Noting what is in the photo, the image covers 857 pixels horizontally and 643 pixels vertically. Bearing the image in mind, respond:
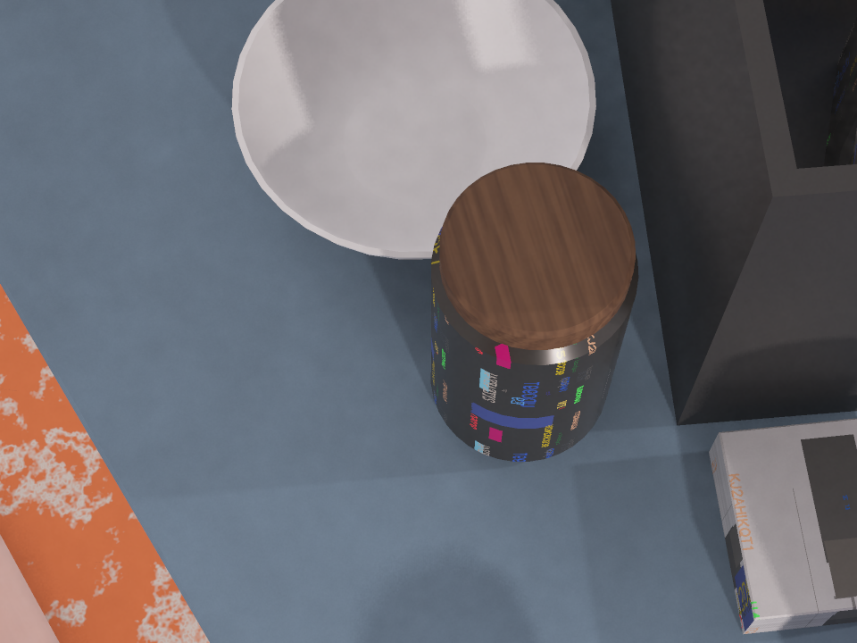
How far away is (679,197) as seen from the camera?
67.3 cm

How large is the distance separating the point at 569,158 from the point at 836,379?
15.6 centimetres

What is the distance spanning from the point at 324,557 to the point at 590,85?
9.75 inches

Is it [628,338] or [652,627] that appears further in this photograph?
[628,338]

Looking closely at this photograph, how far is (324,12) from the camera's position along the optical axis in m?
0.774

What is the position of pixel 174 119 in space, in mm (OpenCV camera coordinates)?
(-125, -100, 784)

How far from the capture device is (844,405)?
714mm

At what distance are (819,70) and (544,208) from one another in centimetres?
25.3

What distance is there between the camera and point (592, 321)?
58.8 cm

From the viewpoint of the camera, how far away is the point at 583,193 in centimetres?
60.8

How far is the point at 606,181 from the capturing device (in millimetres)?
770

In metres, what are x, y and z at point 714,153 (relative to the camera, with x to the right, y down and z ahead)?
(0.108, -0.063, 0.599)

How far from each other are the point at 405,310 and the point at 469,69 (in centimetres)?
13.1

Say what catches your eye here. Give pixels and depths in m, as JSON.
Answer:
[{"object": "jar", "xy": [529, 309], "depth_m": 0.589}]

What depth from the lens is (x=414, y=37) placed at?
790 mm

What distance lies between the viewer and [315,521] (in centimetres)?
70.3

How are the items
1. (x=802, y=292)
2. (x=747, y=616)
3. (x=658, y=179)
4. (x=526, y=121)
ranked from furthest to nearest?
1. (x=526, y=121)
2. (x=658, y=179)
3. (x=747, y=616)
4. (x=802, y=292)

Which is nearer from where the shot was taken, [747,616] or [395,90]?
[747,616]
